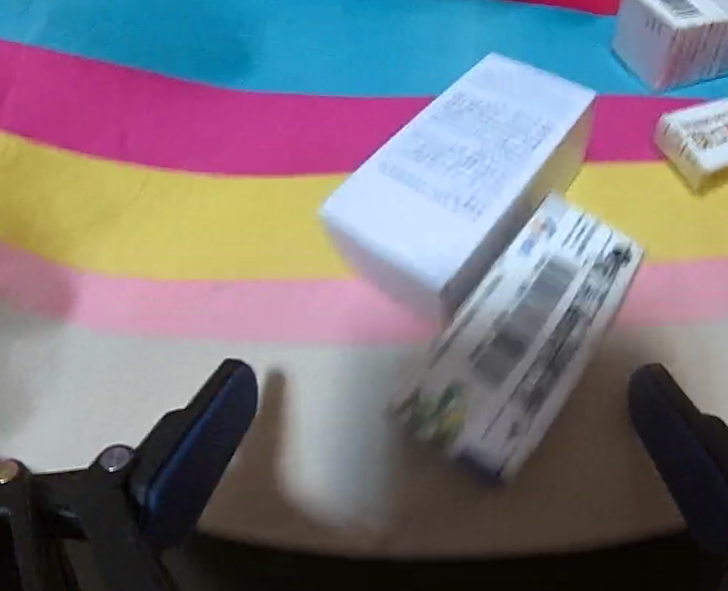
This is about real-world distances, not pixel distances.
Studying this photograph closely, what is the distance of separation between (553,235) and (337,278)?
68mm

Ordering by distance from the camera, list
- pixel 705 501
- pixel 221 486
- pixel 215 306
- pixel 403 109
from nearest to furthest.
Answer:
pixel 705 501, pixel 221 486, pixel 215 306, pixel 403 109

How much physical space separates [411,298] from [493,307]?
2.6 cm

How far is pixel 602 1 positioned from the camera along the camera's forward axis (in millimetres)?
176

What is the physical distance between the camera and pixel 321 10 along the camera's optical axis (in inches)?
7.18

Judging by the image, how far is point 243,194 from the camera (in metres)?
0.167

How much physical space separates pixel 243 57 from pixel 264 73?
14 mm

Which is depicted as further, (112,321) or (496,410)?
(112,321)

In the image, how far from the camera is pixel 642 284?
0.122m

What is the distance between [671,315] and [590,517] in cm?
6.5

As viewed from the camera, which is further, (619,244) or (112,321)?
(112,321)

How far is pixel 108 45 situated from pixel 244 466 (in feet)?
0.578

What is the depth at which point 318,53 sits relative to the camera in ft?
0.603

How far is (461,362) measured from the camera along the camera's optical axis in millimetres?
99

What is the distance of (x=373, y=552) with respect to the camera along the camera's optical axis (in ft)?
0.346

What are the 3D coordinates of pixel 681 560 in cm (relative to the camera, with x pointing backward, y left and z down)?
(-8.4, -7.7, 7.4)

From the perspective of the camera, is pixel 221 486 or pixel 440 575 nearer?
pixel 440 575

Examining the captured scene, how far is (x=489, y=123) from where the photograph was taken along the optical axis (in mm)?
118

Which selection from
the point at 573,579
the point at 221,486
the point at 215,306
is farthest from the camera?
the point at 215,306

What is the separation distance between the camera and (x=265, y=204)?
16.4 cm

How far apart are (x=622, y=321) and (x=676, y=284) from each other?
2.4 centimetres

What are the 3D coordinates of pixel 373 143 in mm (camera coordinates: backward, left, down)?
(-170, -3, -58)

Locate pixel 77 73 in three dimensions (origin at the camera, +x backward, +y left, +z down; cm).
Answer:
(-15.3, 12.9, -8.7)
